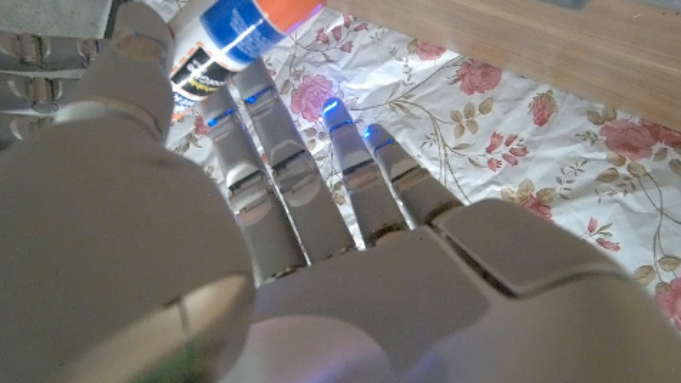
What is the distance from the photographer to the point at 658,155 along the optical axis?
0.431 m

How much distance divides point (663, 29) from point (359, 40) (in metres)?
0.378

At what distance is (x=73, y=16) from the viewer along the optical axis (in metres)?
0.664

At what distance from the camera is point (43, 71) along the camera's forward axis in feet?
0.617

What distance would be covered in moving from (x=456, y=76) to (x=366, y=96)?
0.475 feet

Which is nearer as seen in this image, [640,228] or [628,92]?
[628,92]

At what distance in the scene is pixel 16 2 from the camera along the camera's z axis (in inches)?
22.66

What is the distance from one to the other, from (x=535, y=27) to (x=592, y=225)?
26.7 centimetres

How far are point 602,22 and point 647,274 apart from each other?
322 millimetres

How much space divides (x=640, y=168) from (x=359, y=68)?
0.410 m

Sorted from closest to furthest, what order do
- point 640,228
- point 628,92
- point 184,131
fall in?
point 628,92, point 640,228, point 184,131

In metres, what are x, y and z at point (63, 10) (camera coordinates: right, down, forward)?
(-0.587, -0.353, 0.645)

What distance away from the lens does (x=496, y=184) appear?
47.8 centimetres

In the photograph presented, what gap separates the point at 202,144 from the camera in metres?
0.647

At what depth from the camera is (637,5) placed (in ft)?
0.761

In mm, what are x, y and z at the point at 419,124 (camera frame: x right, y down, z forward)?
(125, -100, 513)

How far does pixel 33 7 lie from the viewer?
23.67 inches

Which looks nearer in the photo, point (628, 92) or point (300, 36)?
point (628, 92)

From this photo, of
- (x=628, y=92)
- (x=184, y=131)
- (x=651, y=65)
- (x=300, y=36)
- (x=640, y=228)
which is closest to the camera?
(x=651, y=65)

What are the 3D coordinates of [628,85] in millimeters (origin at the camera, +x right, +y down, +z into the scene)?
(315, -107, 360)

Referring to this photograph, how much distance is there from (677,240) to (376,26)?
485 millimetres

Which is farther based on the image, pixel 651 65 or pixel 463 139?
pixel 463 139

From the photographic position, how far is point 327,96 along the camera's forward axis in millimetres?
561
